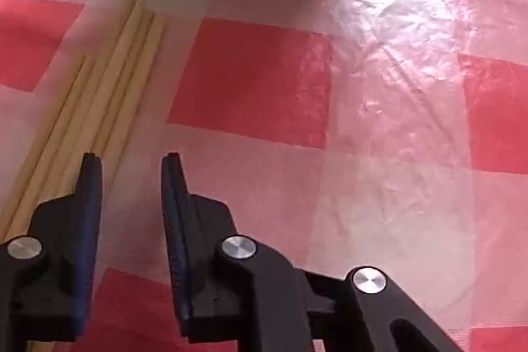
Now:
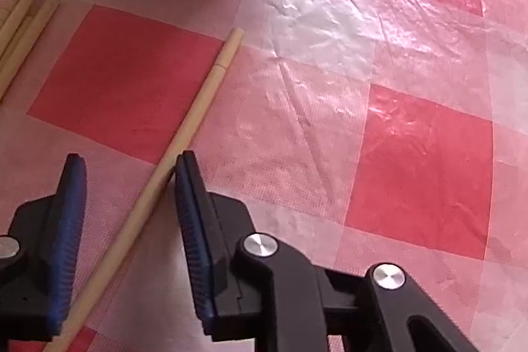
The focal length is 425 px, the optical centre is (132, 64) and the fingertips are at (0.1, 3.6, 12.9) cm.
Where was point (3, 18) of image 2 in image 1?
[114, 39]
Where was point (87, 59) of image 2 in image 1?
[213, 65]
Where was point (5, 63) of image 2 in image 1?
[129, 80]
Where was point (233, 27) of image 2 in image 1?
[335, 23]
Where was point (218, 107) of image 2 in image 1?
[345, 90]
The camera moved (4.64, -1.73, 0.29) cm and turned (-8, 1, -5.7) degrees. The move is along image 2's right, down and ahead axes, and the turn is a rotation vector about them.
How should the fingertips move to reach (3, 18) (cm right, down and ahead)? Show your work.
Same point in image 1: (114, 39)
Lens distortion: small
With the camera's turn undone = (114, 39) rotated by (8, -1, 5.7) degrees = (112, -23)
Shift in x = 112 - 3 = 109 px
Pixels from centre = 112 - 132 = -20 px
Depth = (focal length * move right - pixels from centre * move ahead) / shift = (425 * 4.64 - (-20) * 0.29) / 109 = (1972 - (-5.8)) / 109 = 1977.8 / 109 = 18.1 cm
Right of the camera ~ -5.7 cm
Down from the camera ~ -2.1 cm
From the fingertips = (right, down, depth) - fingertips = (-5.7, -2.1, 18.1) - (0.1, 3.6, 12.9) = (-5.8, -5.7, 5.2) cm
Between the fingers? no
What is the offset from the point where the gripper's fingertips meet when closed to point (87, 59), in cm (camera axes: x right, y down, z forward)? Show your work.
Same point in image 1: (213, 65)
Lens distortion: small
With the camera's turn undone = (213, 65) rotated by (8, -1, 5.7) degrees = (208, 13)
Shift in x = 208 - 87 = 121 px
Pixels from centre = 208 - 132 = 76 px
Depth = (focal length * move right - pixels from centre * move ahead) / shift = (425 * 4.64 - 76 * 0.29) / 121 = (1972 - 22.04) / 121 = 1949.96 / 121 = 16.1 cm
Right of the camera = (x - centre x) * depth / focal length = (87 - 132) * 16.1 / 425 = -1.7 cm
Down from the camera = (y - centre y) * depth / focal length = (59 - 64) * 16.1 / 425 = -0.2 cm
From the fingertips = (right, down, depth) - fingertips = (-1.7, -0.2, 16.1) - (0.1, 3.6, 12.9) = (-1.8, -3.8, 3.2) cm
Between the fingers? no
